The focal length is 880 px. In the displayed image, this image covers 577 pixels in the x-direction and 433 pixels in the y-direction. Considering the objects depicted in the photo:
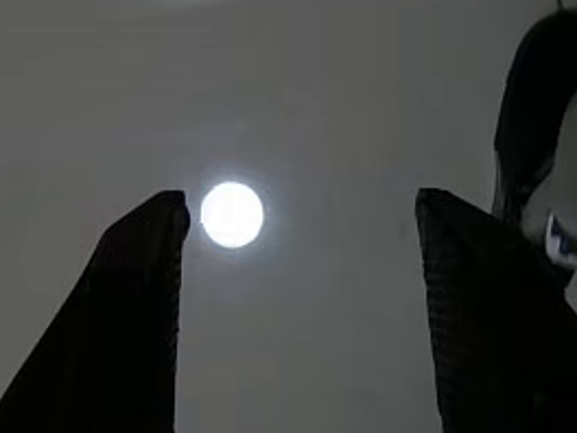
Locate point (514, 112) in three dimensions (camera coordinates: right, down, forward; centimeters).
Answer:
(15.3, -7.1, 59.3)

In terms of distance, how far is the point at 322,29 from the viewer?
1.990 ft

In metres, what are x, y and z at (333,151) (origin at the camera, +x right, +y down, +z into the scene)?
(0.032, -0.047, 0.630)

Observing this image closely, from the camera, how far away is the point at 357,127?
624mm

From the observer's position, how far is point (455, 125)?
618mm

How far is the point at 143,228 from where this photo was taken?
0.313 ft

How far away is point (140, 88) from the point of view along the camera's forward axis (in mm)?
631

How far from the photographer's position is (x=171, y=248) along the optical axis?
0.315ft

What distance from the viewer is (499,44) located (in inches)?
23.71

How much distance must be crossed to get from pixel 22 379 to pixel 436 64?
0.559 metres

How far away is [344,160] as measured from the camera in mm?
631

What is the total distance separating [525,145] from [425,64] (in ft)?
0.290

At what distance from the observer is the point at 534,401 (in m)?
0.076

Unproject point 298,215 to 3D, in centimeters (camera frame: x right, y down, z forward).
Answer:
(0.7, -0.1, 64.4)
